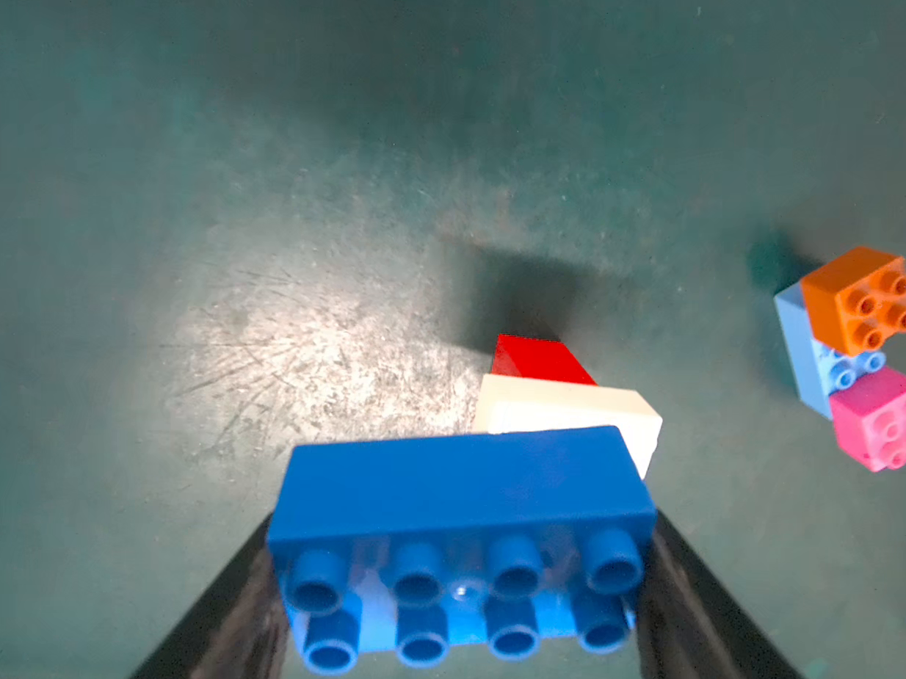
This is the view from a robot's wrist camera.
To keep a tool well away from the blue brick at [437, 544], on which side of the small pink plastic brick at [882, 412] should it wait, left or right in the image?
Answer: right
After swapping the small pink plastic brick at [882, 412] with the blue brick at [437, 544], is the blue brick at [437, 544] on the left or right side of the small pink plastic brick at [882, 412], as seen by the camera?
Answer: right
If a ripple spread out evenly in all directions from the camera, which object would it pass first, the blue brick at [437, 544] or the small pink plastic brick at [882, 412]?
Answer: the blue brick
